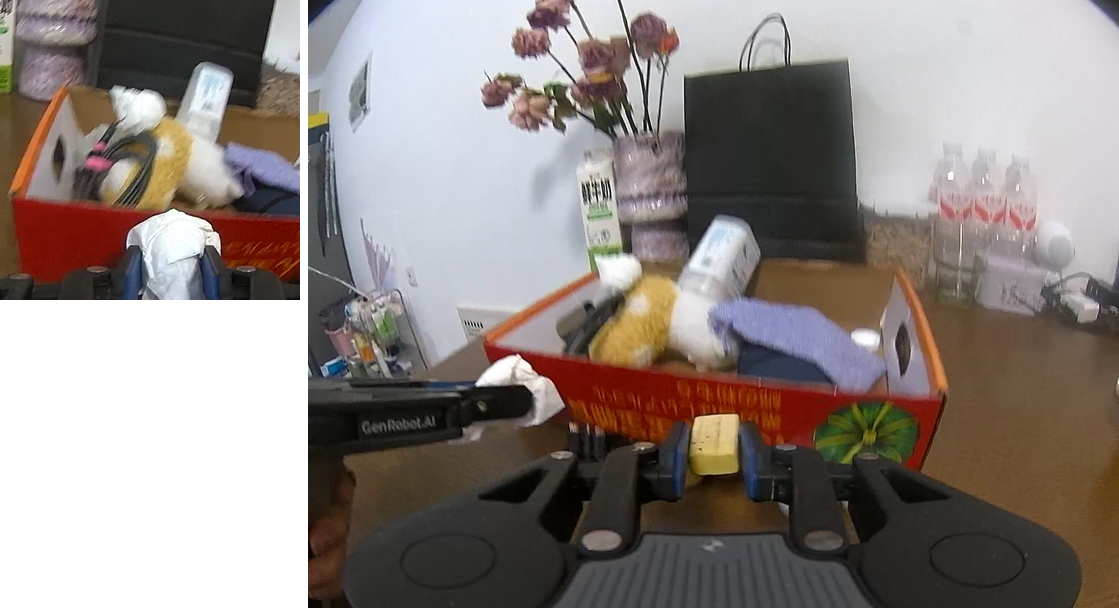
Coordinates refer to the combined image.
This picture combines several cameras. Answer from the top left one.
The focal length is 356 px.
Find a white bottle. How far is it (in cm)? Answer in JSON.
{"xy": [207, 100], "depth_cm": 33.8}
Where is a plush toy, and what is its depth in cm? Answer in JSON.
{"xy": [176, 167], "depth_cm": 29.6}
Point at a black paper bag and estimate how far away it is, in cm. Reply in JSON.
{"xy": [190, 14], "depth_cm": 50.7}
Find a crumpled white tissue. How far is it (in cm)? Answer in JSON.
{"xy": [173, 257], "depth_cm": 14.0}
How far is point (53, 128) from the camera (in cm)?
29.7
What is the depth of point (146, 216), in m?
0.198
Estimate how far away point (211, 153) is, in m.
0.320
